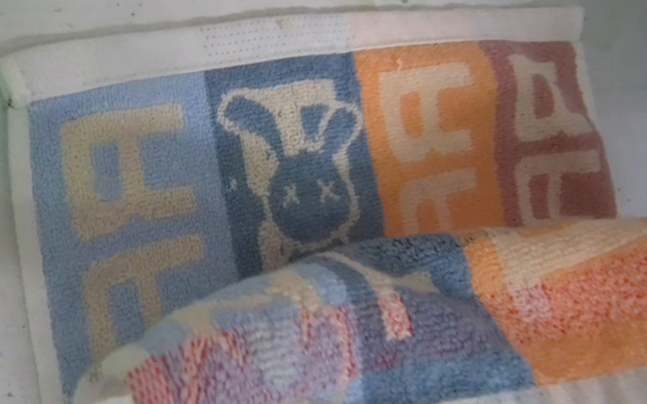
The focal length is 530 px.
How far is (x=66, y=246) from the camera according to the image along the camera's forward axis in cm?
14.6

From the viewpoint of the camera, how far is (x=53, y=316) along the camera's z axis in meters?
0.14

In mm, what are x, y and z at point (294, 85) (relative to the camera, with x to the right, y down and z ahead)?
(-12, -40, 196)

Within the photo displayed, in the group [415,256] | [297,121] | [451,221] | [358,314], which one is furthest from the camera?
[451,221]

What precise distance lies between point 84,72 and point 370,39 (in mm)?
113

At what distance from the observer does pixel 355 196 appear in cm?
21.0

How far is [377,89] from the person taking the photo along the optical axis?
218 millimetres

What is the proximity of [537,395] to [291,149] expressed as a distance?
96mm

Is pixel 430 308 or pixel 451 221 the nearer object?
pixel 430 308

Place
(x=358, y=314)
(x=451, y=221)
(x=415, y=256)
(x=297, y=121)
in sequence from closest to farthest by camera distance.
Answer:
1. (x=358, y=314)
2. (x=415, y=256)
3. (x=297, y=121)
4. (x=451, y=221)

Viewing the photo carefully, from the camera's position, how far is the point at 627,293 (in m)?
0.18

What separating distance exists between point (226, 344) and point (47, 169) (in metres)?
0.08

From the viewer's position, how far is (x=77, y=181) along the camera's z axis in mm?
148

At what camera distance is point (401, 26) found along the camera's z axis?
22.7 centimetres

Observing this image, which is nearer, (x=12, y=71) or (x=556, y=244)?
(x=12, y=71)

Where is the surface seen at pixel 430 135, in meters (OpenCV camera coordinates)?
(0.039, -0.026, 0.234)

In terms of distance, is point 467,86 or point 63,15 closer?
point 63,15

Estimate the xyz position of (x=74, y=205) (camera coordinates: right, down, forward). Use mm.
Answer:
(-74, 1, 148)

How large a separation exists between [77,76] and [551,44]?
213 millimetres

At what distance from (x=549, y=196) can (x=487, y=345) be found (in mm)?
130

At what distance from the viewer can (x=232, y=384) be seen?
10.3 cm

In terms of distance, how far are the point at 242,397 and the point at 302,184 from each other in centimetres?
10.1

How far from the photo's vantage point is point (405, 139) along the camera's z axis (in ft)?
0.74
